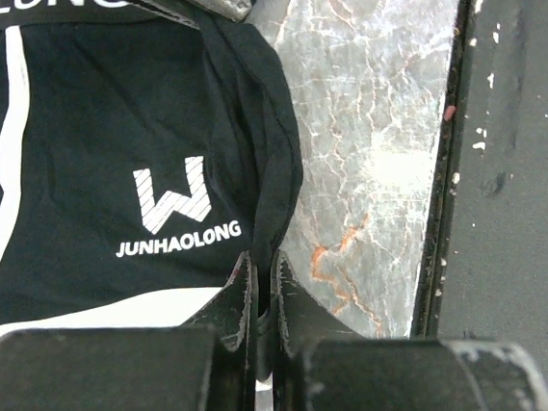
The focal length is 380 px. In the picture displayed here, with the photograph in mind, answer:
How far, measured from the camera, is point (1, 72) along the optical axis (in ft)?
0.634

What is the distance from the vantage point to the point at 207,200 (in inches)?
6.26

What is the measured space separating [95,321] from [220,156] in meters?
0.091

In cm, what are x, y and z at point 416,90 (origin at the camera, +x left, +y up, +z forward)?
(-5.7, 4.6, 15.1)

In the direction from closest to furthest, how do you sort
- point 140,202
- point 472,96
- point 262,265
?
point 262,265 → point 472,96 → point 140,202

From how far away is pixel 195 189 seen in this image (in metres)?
0.162

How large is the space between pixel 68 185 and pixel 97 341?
0.170 meters

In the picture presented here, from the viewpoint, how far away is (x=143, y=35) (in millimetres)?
175

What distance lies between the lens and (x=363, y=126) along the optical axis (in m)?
0.155

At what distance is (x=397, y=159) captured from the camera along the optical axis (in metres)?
0.151

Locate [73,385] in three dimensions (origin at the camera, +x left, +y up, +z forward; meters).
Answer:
(0.017, -0.015, 0.031)

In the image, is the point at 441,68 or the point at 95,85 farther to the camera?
the point at 95,85

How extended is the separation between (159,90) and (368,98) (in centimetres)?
9.2

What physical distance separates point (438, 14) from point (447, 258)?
9.7 cm

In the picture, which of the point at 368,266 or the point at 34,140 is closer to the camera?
the point at 368,266

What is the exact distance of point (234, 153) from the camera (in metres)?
0.151

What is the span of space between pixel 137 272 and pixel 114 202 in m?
0.035

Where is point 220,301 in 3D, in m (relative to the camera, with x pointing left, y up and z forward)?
(0.013, -0.023, 0.091)

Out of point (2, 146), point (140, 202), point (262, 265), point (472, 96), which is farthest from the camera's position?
point (2, 146)

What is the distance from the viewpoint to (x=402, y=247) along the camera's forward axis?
0.147 m

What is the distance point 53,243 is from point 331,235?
0.426 ft

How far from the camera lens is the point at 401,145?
15.1 cm

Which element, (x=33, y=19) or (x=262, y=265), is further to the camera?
(x=33, y=19)
